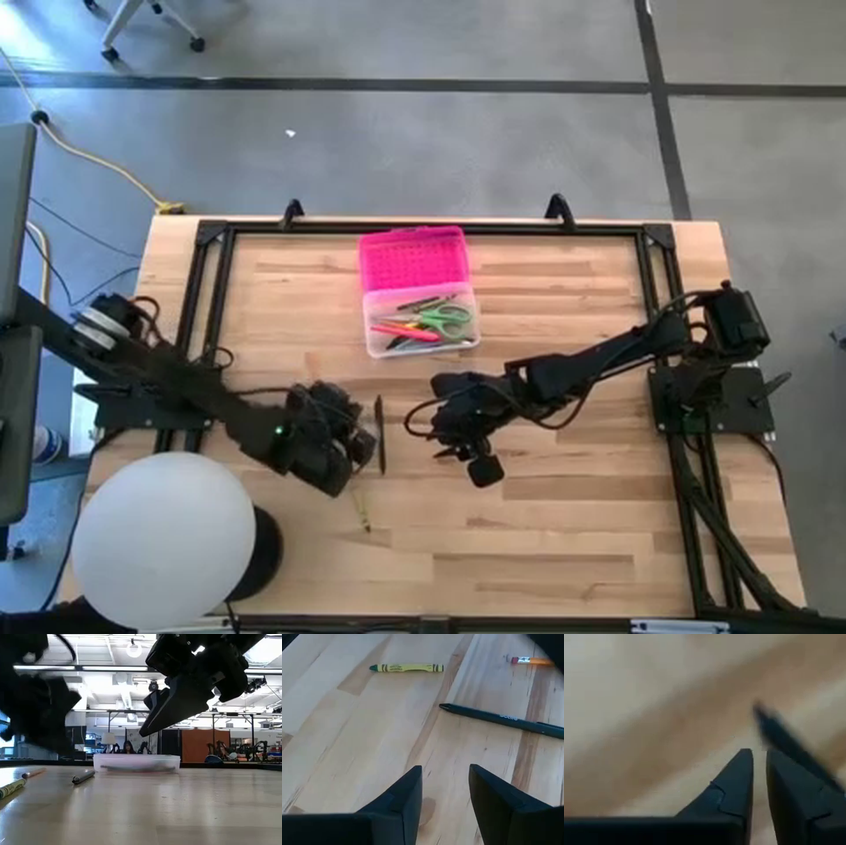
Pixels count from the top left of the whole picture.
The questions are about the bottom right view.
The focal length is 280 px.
- distance from camera to the pen @ (790, 748): 143 millimetres
- the pen @ (790, 748) left/right of gripper: right
